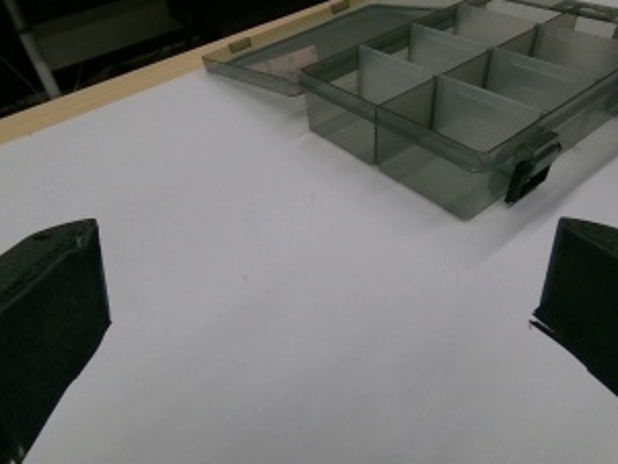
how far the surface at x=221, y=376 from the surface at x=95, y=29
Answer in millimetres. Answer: 1601 millimetres
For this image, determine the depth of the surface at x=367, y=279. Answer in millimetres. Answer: 203 millimetres
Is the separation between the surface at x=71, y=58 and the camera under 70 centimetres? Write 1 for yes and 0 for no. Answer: 0
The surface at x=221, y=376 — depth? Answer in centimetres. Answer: 17.3 centimetres
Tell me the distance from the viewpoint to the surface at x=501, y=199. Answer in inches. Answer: 9.2 inches
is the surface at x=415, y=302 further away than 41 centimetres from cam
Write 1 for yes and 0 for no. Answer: 0
